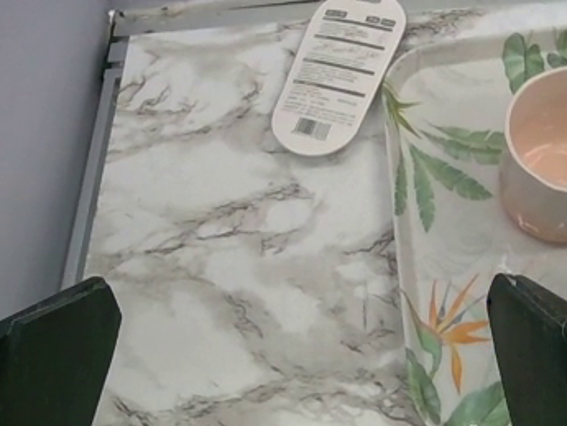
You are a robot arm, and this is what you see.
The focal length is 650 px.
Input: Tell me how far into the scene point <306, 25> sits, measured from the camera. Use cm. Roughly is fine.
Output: It's roughly 56 cm from the lens.
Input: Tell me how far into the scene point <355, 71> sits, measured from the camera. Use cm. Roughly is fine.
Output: It's roughly 50 cm from the lens.
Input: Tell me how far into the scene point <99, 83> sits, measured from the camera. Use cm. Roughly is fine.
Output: It's roughly 60 cm from the lens.
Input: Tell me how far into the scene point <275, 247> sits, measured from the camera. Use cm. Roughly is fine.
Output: It's roughly 48 cm from the lens.
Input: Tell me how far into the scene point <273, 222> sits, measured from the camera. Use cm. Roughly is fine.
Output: It's roughly 48 cm from the lens.
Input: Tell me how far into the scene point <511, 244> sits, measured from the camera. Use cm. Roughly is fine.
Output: It's roughly 43 cm from the lens.
